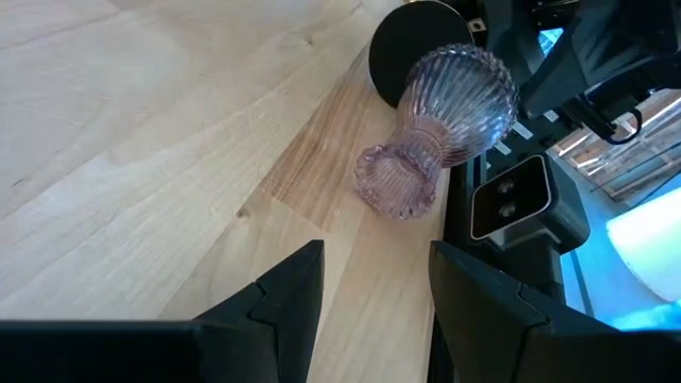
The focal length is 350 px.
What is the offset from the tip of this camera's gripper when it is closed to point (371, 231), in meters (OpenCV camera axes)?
(0.003, -0.002, 0.052)

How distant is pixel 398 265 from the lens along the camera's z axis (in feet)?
0.523

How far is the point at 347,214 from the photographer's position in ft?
0.522

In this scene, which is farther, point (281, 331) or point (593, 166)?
point (593, 166)

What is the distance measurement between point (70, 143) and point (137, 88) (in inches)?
1.43

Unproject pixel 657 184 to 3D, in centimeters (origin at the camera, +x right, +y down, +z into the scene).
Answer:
(285.7, -9.7, 310.7)

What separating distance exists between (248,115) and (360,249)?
3.16 inches

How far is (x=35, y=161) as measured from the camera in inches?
4.00

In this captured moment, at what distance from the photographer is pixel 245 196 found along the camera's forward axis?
0.443 feet

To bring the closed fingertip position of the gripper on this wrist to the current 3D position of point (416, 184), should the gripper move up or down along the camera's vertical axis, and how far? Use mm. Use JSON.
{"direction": "up", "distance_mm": 24}

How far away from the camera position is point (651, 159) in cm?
302.5

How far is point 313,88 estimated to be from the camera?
0.201 metres

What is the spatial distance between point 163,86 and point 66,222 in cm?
7.0

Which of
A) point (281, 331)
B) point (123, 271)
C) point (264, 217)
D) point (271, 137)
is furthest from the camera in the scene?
point (271, 137)

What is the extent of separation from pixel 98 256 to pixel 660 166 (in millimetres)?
4119

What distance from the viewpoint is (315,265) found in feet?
0.288

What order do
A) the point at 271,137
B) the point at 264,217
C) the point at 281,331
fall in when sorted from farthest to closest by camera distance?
the point at 271,137, the point at 264,217, the point at 281,331

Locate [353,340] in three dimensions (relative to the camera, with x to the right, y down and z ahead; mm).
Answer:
(4, 53, 126)

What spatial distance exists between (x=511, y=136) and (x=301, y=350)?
592 mm

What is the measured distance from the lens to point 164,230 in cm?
11.1

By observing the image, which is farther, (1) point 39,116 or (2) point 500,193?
(2) point 500,193

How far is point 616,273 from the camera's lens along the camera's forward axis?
2486 millimetres

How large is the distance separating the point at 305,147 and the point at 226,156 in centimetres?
4.2

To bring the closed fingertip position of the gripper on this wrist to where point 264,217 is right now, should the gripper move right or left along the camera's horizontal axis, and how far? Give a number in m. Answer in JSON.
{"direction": "left", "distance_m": 0.041}

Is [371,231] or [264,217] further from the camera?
[371,231]

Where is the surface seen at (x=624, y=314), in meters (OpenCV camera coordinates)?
(1.798, 0.764, 2.185)

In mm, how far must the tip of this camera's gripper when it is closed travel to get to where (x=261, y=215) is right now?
50
